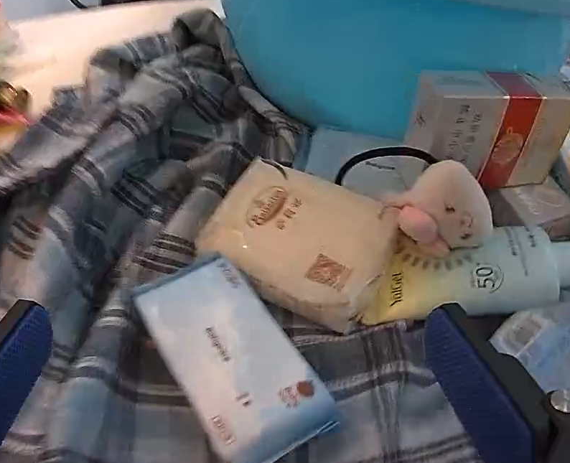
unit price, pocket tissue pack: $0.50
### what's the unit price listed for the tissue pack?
It's listed at $0.50.

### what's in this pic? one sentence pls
A robot gripper's view of tissue packs, a sunscreen tube, a small plush hair tie and some boxes lying on and around a plaid cloth.

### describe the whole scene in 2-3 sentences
A crumpled grey plaid cloth fills much of the view, with a blue and white pack and a beige pack lying on it. To the right are a yellow and light blue SPF 50 tube, a black band with a pink plush on it, and a few boxes, with a large blue container behind. Two dark blue gripper fingers show at the lower left and right edges.

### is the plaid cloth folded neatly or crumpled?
It's crumpled.

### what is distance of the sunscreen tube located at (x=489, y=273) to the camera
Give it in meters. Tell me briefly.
Close to 0.174 m.

